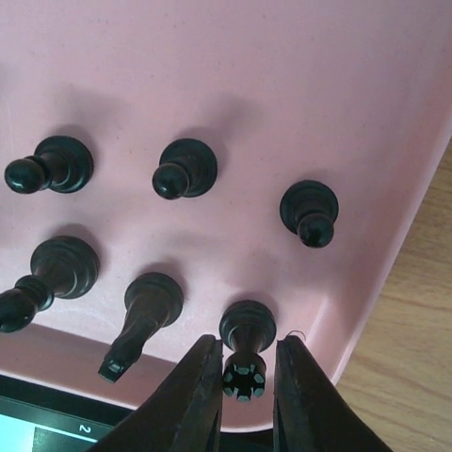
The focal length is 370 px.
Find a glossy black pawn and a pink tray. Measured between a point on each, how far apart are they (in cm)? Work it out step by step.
Glossy black pawn: pixel (60, 165), depth ≈ 9.3 cm
Pink tray: pixel (340, 93), depth ≈ 9.4 cm
Difference in the image plane ≈ 7.4 cm
Depth difference = 9.4 - 9.3 = 0.1 cm
Straight-line distance = √(difference in the image plane² + depth difference²) = √(7.4² + 0.1²) = 7.4 cm
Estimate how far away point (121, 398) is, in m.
0.116
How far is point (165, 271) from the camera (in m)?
0.113
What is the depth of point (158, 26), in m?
0.091
